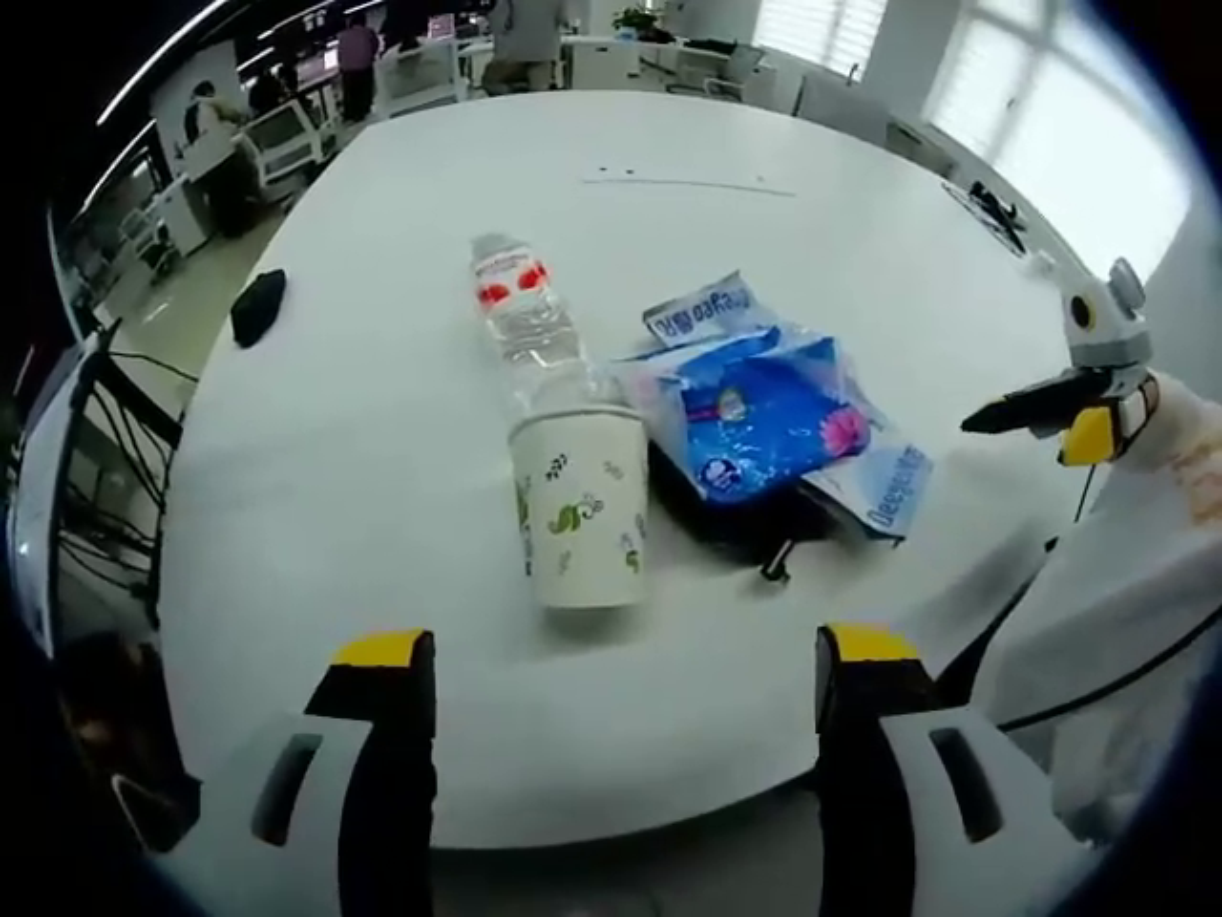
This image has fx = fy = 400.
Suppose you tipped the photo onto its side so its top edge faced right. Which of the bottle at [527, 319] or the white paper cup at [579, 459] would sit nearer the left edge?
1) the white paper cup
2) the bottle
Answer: 1
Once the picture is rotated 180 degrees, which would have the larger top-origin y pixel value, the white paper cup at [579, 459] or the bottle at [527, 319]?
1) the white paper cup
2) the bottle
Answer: 2
